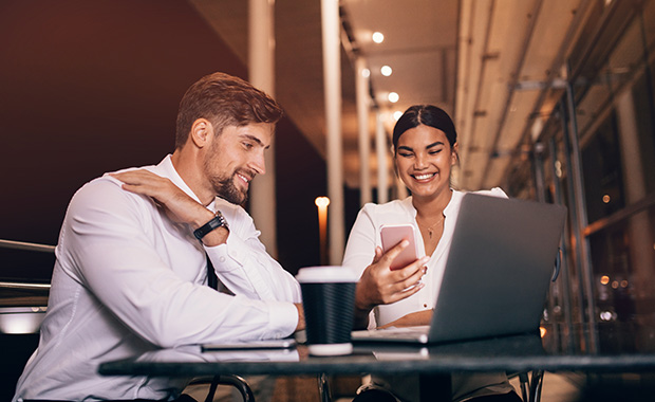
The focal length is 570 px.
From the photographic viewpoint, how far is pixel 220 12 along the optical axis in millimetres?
7090

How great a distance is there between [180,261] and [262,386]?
278 cm

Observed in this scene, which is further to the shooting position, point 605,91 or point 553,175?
point 553,175

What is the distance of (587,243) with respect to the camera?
5.93 m

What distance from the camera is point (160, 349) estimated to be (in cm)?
106

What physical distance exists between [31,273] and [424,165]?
316 centimetres

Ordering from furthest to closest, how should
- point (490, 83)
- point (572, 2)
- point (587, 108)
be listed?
point (490, 83) → point (587, 108) → point (572, 2)

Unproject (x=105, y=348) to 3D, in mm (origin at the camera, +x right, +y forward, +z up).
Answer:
(-492, 1269, -326)

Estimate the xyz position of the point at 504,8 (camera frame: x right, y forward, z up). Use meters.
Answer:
(1.76, 5.71, 1.91)

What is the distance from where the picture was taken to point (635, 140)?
407 cm

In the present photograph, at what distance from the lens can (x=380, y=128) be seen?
40.4 feet

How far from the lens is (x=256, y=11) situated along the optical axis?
5.52 meters

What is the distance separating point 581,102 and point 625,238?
1784mm

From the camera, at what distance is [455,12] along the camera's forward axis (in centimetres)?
754

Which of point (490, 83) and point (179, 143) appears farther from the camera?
point (490, 83)

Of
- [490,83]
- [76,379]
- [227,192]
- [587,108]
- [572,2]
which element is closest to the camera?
[76,379]

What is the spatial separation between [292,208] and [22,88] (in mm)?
8272

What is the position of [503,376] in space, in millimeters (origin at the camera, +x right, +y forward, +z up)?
(454, 1480, -452)

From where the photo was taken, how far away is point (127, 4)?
5.00m

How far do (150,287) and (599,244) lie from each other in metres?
5.38

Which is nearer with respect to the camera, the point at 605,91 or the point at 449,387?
the point at 449,387

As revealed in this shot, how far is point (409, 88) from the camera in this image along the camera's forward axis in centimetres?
1059

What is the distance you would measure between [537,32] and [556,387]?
3.28 m
